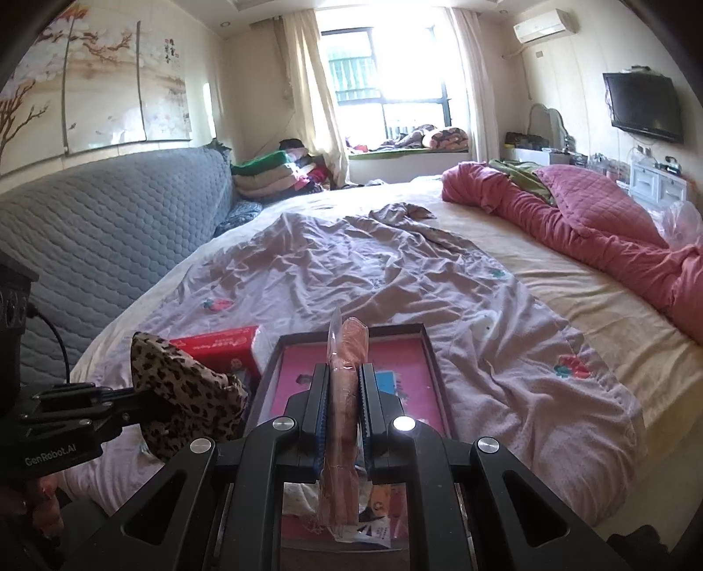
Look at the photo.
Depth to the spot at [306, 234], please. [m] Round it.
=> I'd say 0.9m.
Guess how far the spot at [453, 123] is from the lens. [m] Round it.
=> 2.9m, roughly.
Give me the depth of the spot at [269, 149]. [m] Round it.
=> 2.5m.
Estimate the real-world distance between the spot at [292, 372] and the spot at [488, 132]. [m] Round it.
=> About 3.2m.
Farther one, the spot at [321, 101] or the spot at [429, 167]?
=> The more distant is the spot at [429, 167].
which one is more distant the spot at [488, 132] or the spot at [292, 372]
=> I think the spot at [488, 132].
